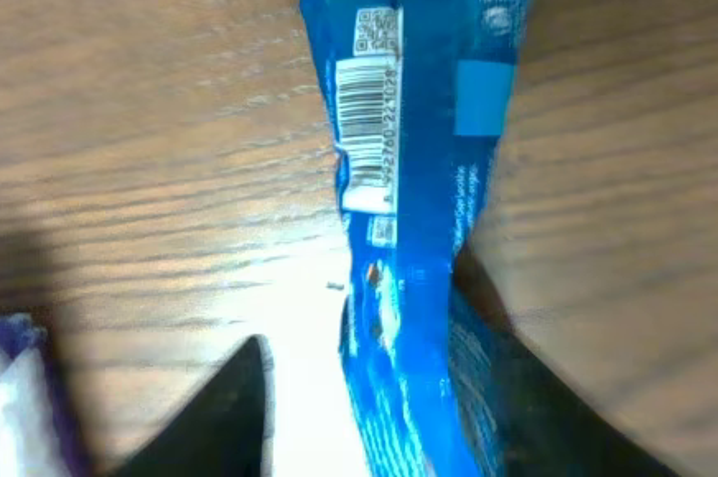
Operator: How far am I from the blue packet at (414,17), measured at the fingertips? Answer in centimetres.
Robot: 6.9 cm
